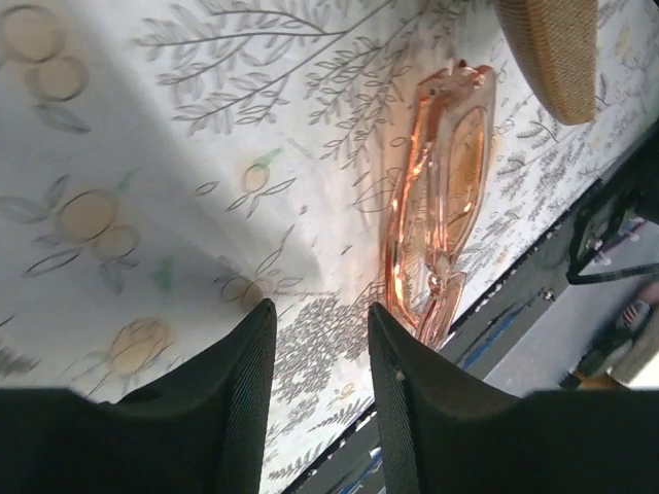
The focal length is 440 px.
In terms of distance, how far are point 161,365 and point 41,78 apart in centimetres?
8.5

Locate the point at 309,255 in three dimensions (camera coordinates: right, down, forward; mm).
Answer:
(-7, 3, 153)

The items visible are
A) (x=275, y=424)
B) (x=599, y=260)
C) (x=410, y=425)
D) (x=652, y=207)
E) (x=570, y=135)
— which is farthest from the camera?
(x=599, y=260)

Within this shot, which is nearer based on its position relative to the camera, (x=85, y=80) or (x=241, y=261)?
(x=85, y=80)

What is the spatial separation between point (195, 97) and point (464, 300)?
0.701ft

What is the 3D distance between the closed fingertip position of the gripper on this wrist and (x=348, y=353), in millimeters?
65

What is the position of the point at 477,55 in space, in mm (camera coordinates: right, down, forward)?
(53, -69, 158)

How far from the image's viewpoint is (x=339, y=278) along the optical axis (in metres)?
0.171

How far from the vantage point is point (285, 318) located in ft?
0.533

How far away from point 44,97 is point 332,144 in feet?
0.247

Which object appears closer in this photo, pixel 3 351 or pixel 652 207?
pixel 3 351

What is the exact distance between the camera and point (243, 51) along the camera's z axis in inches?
4.01

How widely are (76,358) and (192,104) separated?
2.79 inches

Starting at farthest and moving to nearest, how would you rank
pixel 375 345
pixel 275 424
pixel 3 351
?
1. pixel 275 424
2. pixel 375 345
3. pixel 3 351

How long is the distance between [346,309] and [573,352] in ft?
1.931

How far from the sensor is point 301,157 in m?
0.129

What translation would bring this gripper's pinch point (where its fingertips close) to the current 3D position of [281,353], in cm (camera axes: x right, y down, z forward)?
(-1.6, 2.1, 2.2)

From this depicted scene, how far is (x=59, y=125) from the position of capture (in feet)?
0.279

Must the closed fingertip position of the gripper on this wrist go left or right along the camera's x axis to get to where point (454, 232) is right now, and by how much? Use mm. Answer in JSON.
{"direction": "right", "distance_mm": 59}

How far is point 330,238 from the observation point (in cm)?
15.6

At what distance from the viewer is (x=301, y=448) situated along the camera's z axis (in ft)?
0.732

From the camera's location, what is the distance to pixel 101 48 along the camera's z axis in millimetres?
83

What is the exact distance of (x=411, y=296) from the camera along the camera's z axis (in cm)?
22.0

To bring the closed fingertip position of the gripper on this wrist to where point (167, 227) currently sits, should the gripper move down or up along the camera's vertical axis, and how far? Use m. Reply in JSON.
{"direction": "up", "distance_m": 0.025}

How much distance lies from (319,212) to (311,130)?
29mm

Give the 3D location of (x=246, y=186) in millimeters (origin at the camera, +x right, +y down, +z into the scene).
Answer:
(-23, -16, 121)

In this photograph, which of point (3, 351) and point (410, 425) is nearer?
point (410, 425)
